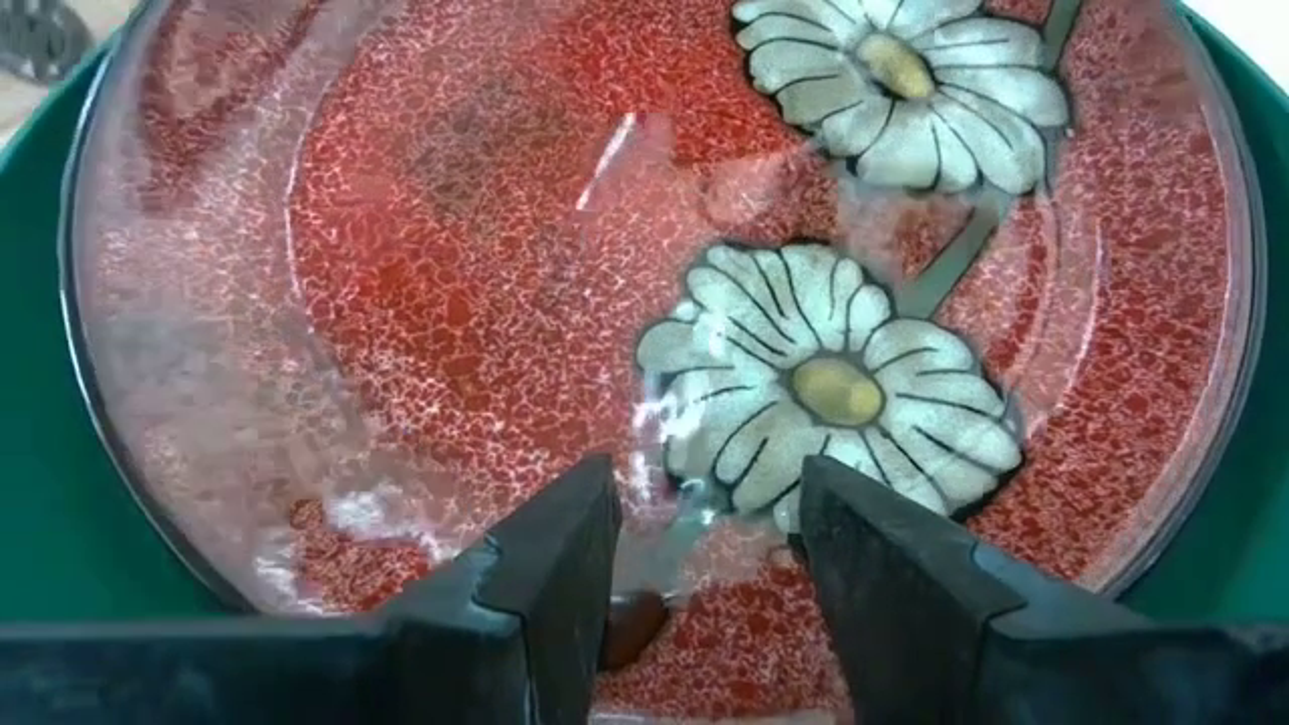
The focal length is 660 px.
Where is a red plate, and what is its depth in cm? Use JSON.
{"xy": [450, 272], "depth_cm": 13.9}
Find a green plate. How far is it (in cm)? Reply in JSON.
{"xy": [87, 562], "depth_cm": 11.3}
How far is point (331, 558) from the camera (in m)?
0.12
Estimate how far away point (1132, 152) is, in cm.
14.2
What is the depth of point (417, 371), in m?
0.13
